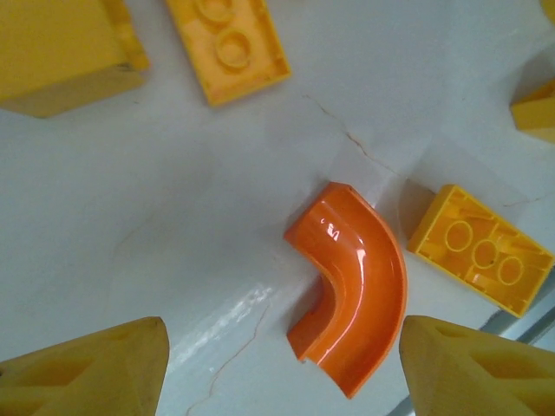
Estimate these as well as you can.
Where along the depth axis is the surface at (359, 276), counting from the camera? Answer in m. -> The range from the camera to the surface at (359, 276) is 0.140 metres.
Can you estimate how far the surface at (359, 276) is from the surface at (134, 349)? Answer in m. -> Measured in 3D, the distance from the surface at (134, 349) to the surface at (359, 276) is 0.092 metres.
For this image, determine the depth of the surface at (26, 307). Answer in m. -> The distance between the lens and the surface at (26, 307) is 0.126 metres.
